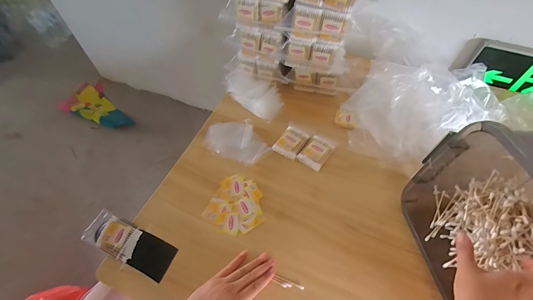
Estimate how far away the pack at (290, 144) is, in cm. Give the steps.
Edges: (299, 129), (281, 155)
Actual size ≈ 7.1 cm
Apparent size = √((299 − 281)² + (155 − 129)²) = 32 px
Focal length ≈ 270 px
Distance = focal length × actual size ÷ apparent size = 270 × 7.1 ÷ 32 = 59.9 cm
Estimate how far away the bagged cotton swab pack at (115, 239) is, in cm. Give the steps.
Edges: (83, 231), (131, 258)
Actual size ≈ 10.6 cm
Apparent size = √((131 − 83)² + (258 − 231)²) = 55 px
Distance = focal length × actual size ÷ apparent size = 270 × 10.6 ÷ 55 = 52.0 cm
